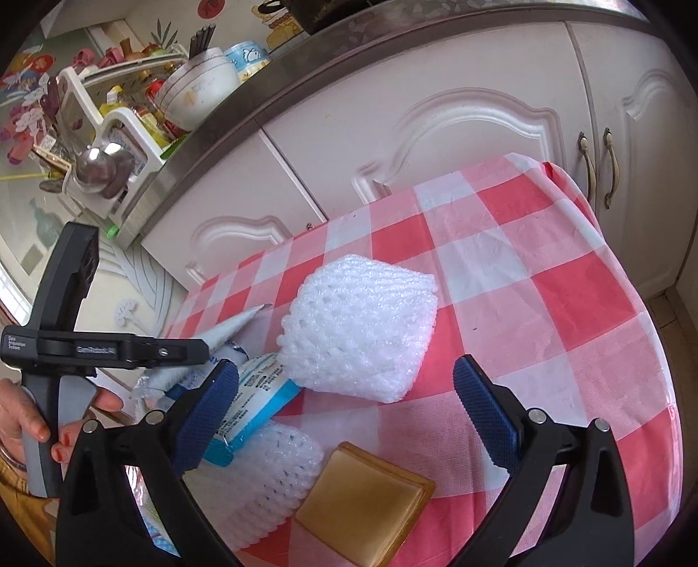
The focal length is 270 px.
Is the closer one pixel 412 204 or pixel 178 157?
pixel 412 204

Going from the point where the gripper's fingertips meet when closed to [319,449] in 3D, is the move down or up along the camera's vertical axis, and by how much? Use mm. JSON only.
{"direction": "down", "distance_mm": 57}

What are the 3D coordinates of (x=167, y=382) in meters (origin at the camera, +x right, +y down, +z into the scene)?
(-0.127, 0.070, 0.151)

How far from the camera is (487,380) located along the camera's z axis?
84 millimetres

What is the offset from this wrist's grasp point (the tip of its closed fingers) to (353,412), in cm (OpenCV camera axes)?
(0.4, 4.1, 2.0)

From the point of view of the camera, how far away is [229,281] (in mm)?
379

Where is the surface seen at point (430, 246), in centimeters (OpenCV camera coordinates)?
(6.9, -3.1, 20.7)

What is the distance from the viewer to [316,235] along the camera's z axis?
322 mm

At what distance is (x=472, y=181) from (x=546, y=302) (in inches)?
6.17

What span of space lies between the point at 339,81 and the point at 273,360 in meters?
0.280

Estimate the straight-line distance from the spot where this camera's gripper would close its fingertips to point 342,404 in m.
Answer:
0.047

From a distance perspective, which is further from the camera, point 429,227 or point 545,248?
point 429,227

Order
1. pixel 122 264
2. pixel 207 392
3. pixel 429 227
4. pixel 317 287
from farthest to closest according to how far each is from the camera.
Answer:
pixel 122 264 → pixel 429 227 → pixel 317 287 → pixel 207 392

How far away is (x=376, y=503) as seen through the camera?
0.313ft

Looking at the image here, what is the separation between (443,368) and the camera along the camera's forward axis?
0.453 ft

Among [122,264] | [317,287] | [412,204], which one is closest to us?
[317,287]

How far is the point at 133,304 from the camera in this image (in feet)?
1.596

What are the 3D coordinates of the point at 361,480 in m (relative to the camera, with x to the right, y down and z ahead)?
(0.008, 0.099, 0.108)

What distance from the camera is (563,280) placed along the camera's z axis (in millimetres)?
123

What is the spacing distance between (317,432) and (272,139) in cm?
31.5

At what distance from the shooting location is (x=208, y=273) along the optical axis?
48.8 cm

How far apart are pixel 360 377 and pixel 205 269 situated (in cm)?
47.7

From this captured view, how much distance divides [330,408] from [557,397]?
134 millimetres

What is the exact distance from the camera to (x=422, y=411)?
0.419 feet

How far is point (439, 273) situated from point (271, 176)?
0.259 metres

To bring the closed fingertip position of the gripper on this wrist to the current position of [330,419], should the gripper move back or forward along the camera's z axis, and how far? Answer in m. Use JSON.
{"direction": "forward", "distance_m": 0.023}

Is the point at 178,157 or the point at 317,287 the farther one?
the point at 178,157
